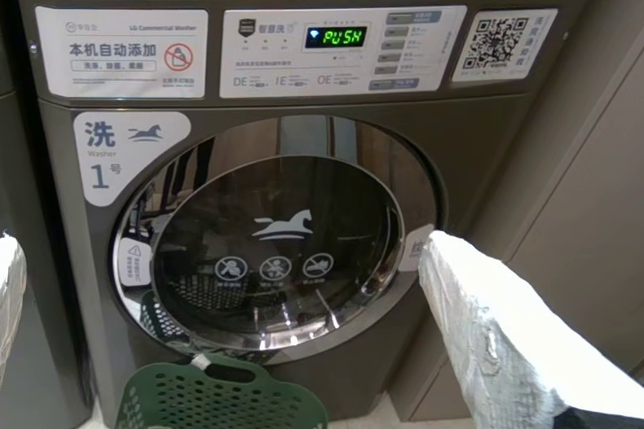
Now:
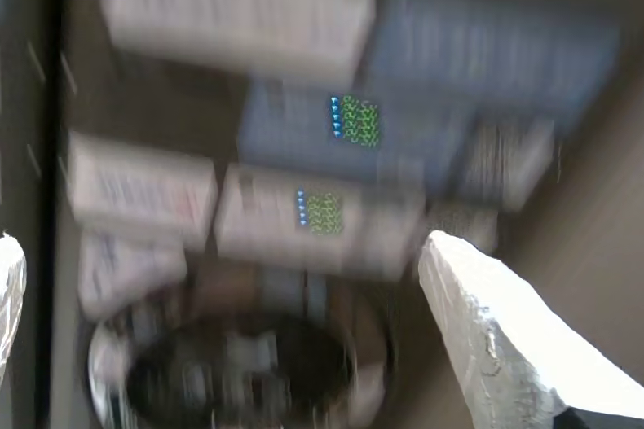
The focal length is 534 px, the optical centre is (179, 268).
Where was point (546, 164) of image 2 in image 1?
out of view
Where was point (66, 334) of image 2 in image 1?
[80, 241]
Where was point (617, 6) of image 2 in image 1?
out of view
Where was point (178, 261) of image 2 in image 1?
[183, 129]
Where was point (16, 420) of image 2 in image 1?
[54, 342]
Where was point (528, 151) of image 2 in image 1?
out of view
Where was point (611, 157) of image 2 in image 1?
out of view
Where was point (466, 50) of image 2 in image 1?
out of view
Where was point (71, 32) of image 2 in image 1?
out of view
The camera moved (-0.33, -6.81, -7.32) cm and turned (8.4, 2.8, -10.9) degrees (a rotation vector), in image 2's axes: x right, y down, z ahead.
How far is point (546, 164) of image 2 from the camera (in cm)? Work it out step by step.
In image 1: out of view, so can't triangulate
Depth by eye ~ 69.3 cm
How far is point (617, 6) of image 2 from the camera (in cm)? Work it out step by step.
In image 1: out of view, so can't triangulate
Depth by eye ~ 57.4 cm
